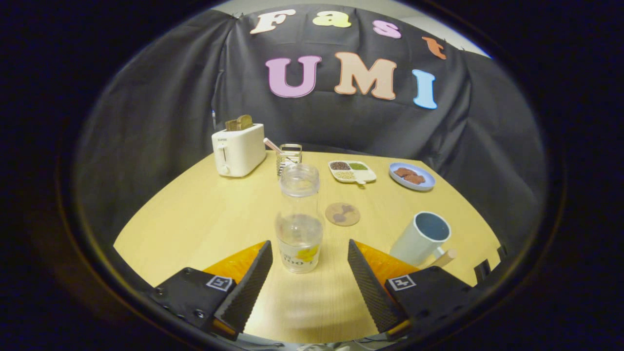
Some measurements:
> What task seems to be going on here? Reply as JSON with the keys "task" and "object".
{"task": "reaching to grasp", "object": "clear bottle"}
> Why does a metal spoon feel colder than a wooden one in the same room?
Metal conducts heat away from your hand faster than wood does.
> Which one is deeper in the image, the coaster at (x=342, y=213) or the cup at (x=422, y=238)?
the coaster
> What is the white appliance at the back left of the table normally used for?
It is a toaster, normally used for browning slices of bread.
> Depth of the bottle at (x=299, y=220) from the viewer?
16.2cm
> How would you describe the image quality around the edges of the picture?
Dark, with strong fisheye distortion.
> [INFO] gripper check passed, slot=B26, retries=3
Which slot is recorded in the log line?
The slot recorded is B26.
